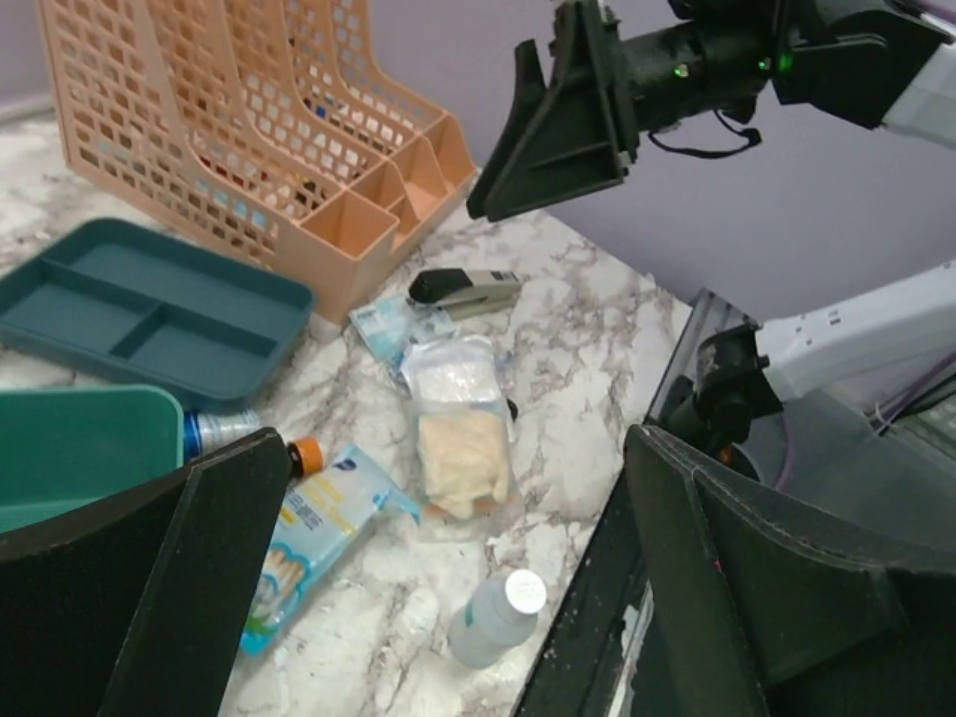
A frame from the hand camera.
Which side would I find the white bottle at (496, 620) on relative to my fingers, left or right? Right.
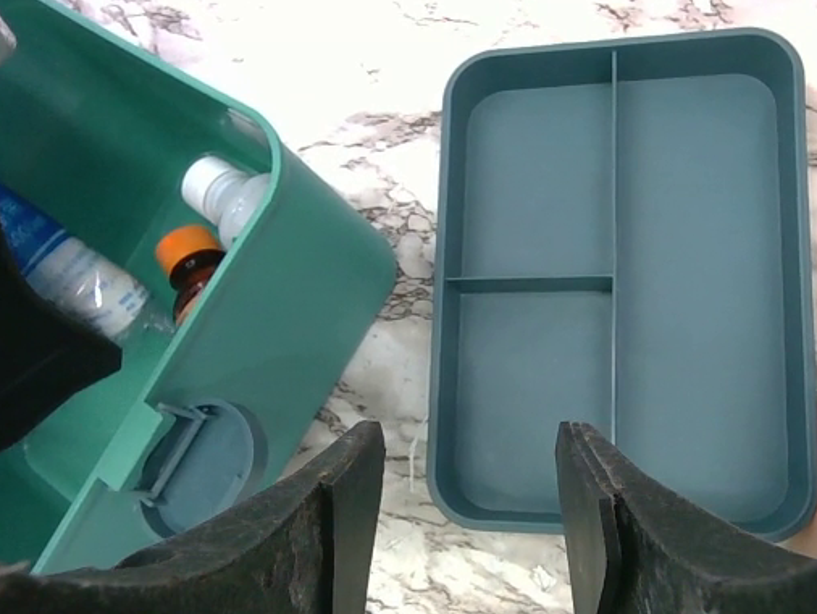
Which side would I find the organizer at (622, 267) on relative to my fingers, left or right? Right.
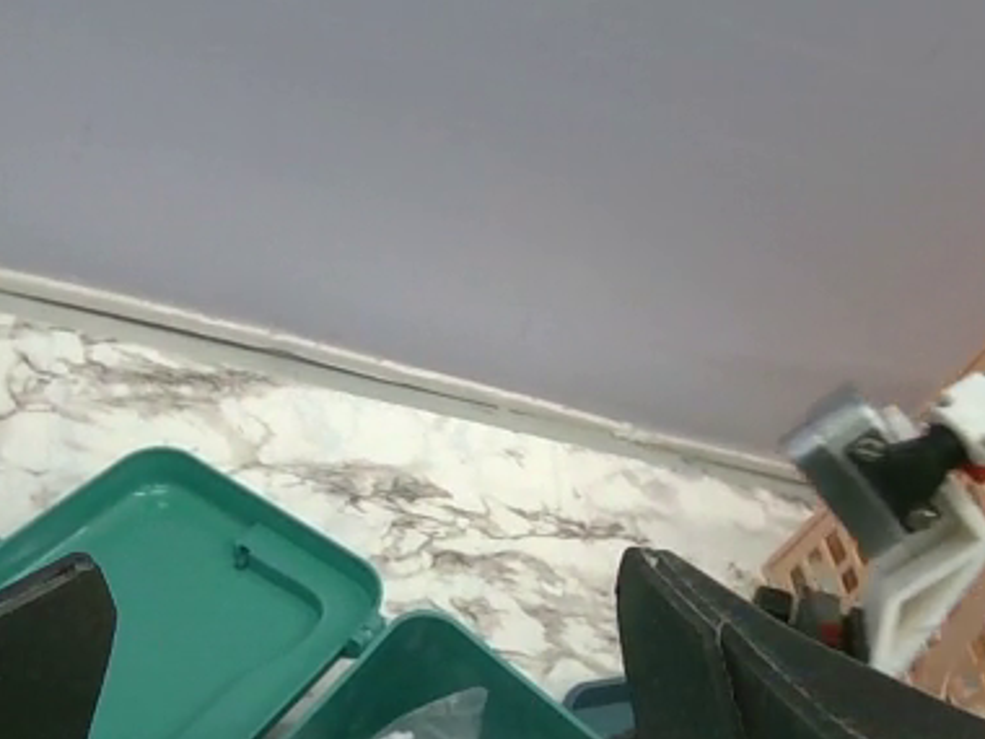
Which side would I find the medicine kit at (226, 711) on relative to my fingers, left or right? Left.
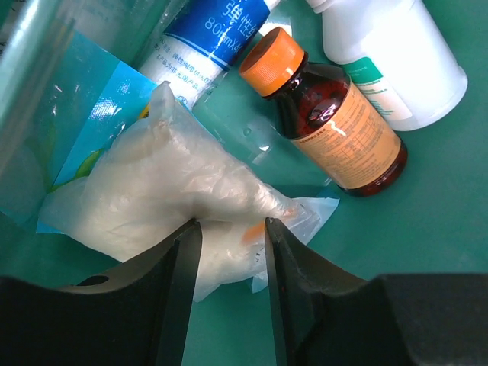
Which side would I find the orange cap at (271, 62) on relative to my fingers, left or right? Right.
